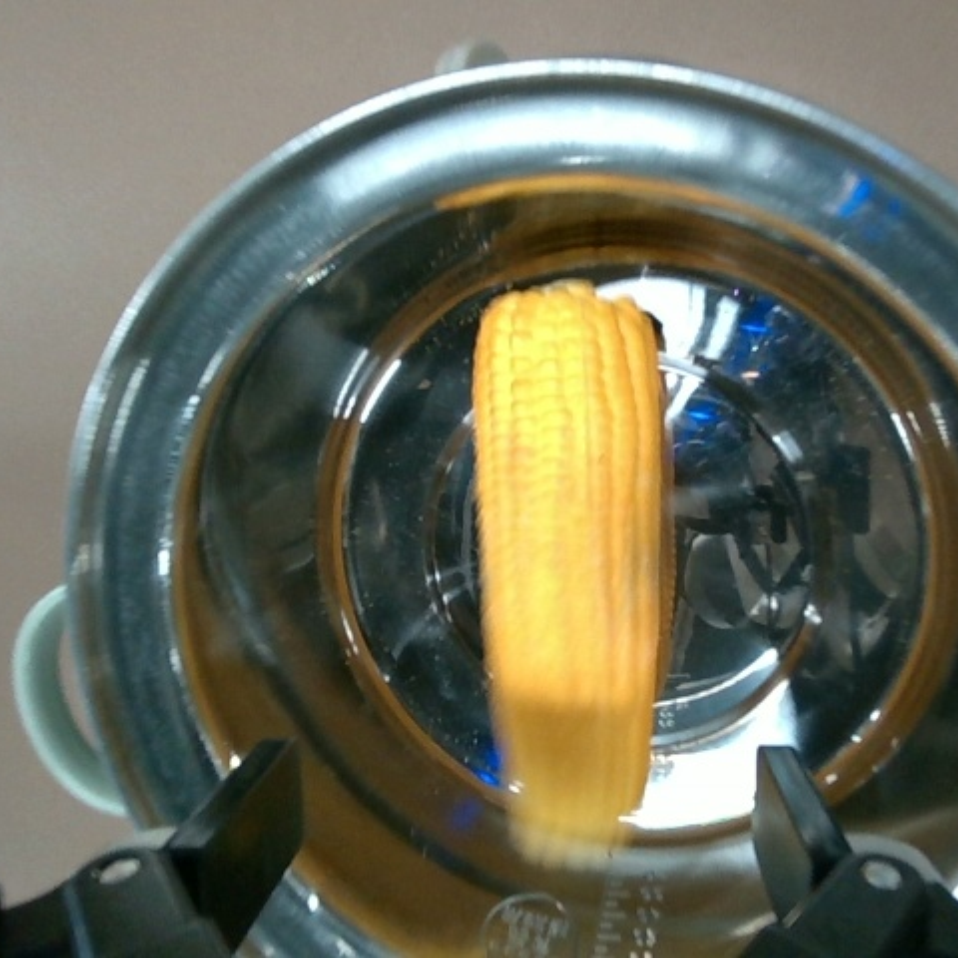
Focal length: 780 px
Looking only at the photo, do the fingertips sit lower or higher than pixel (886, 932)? higher
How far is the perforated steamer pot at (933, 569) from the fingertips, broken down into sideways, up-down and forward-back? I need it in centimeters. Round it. right 11 centimetres, up 3 centimetres and forward 6 centimetres
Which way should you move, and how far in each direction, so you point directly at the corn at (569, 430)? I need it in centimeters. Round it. right 1 centimetre and up 7 centimetres
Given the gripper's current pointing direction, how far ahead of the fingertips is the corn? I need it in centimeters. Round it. 2 centimetres
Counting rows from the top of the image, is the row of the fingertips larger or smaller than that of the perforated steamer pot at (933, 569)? larger
